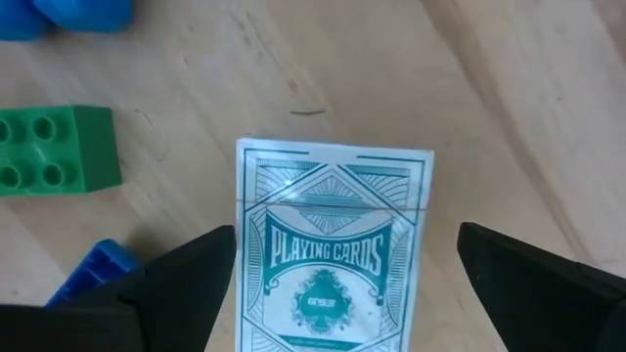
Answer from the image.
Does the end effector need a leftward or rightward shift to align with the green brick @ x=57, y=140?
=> left
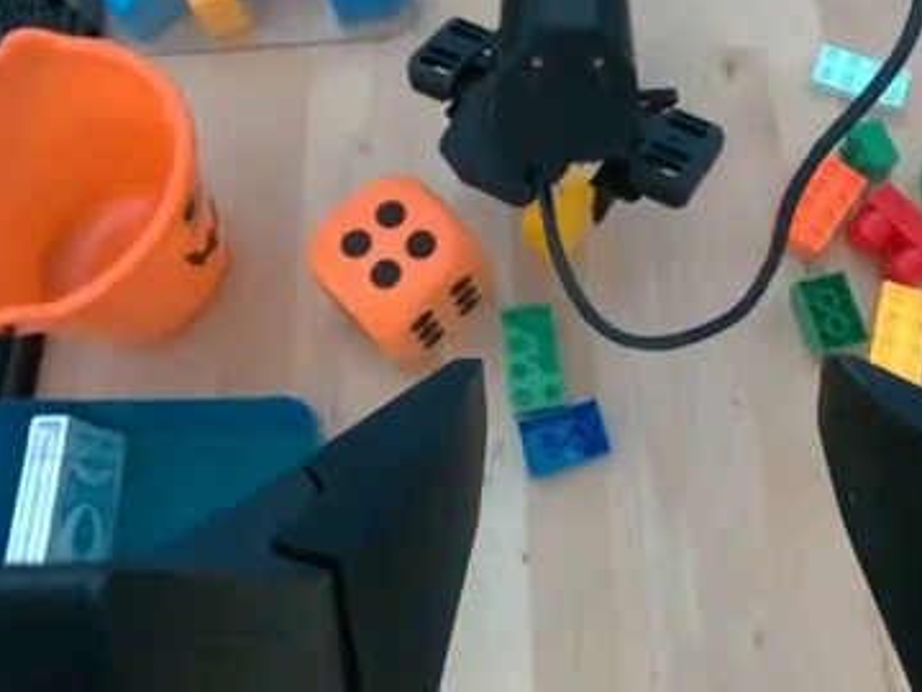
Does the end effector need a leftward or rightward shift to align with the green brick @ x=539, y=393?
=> left
